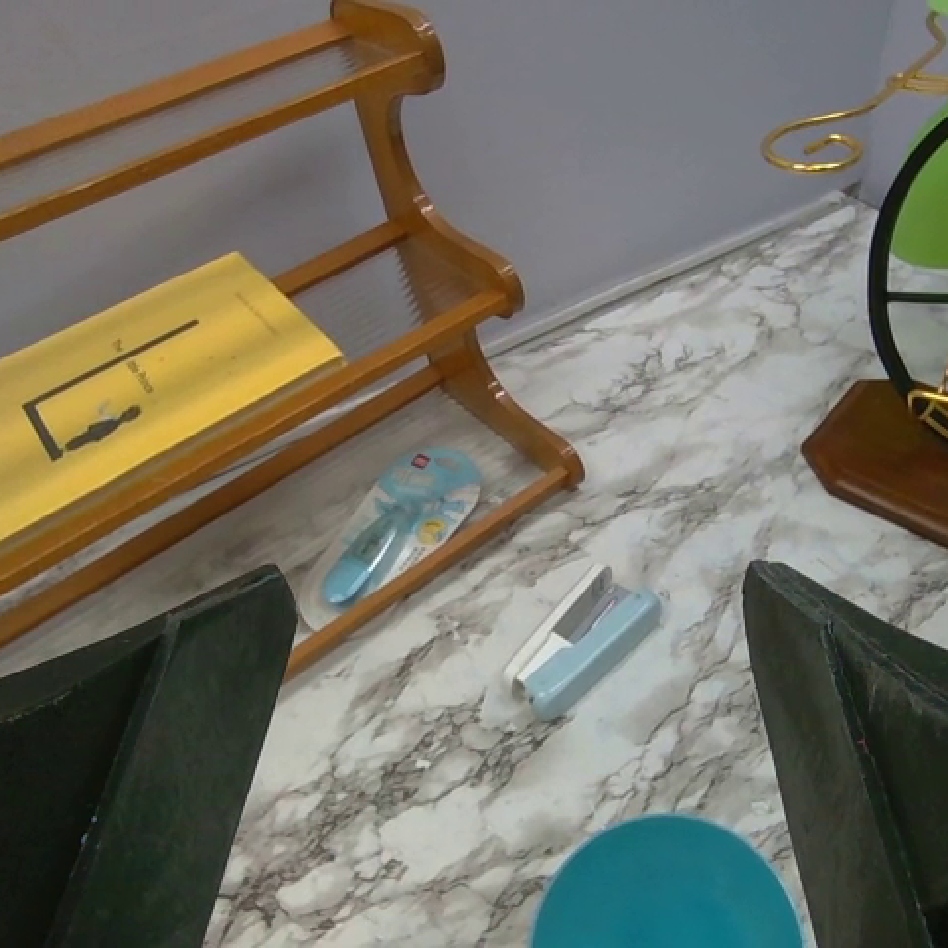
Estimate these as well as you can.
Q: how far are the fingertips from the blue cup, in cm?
17.4 centimetres
